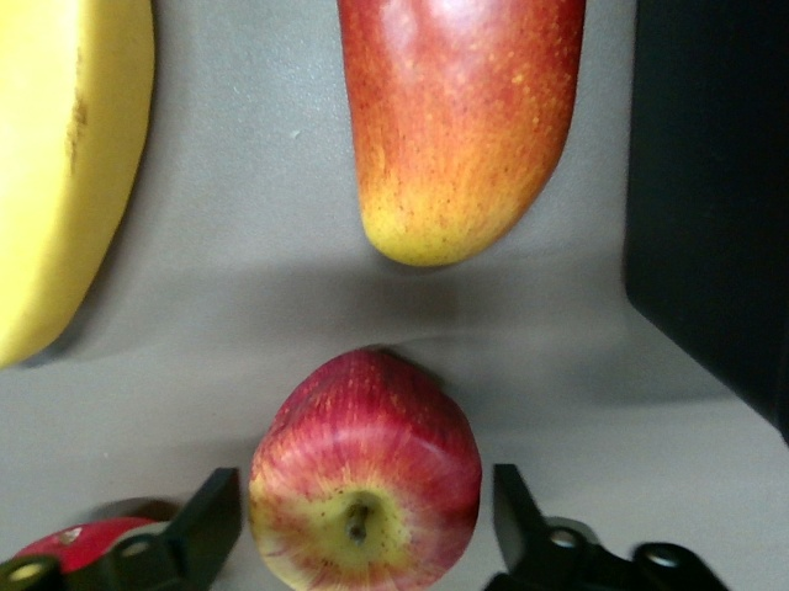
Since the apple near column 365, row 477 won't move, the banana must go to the right in the image to meet it.
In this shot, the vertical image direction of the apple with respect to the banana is down.
